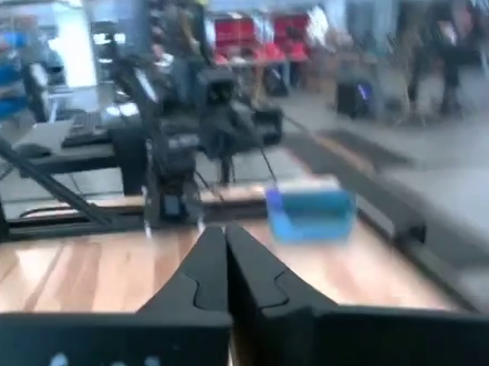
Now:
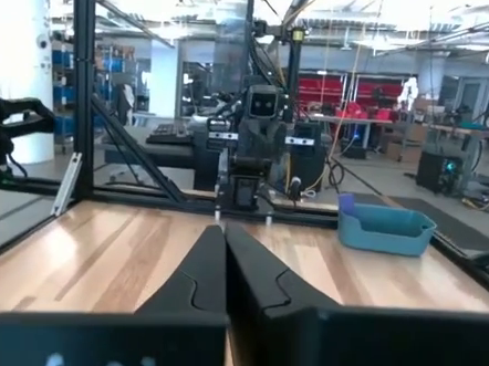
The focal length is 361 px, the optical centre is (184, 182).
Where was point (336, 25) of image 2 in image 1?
out of view
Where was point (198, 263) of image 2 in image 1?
on the gripper
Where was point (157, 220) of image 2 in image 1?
[86, 250]
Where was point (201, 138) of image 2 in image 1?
[123, 133]
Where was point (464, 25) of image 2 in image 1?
out of view
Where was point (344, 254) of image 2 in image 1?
[278, 248]
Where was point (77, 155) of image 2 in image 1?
out of view
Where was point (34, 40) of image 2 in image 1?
out of view
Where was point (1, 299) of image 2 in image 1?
out of view
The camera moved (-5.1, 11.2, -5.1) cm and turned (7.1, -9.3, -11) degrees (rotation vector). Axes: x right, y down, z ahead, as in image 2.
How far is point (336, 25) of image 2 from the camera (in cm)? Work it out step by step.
Match in image 1: out of view, so can't triangulate
Depth by eye ~ 481.0 cm
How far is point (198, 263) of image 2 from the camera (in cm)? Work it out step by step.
Match in image 1: it moves with the camera, so can't triangulate
Depth by eye ~ 7.9 cm
